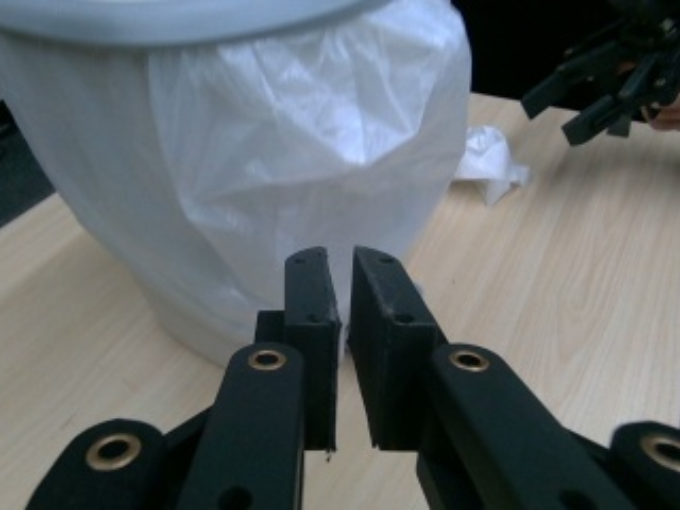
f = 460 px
Query: What is the depth value of the spot at pixel [421, 362]?
Result: Around 77 mm
Query: what depth is the spot at pixel [368, 120] at
Result: Around 164 mm
Query: Estimate the camera's range to the spot at pixel [211, 298].
Result: Around 229 mm
Query: How far does the spot at pixel [368, 120] sit from the spot at pixel [664, 98]?
Result: Around 322 mm
Query: Give me the range from the camera to the spot at pixel [58, 394].
Result: Around 320 mm
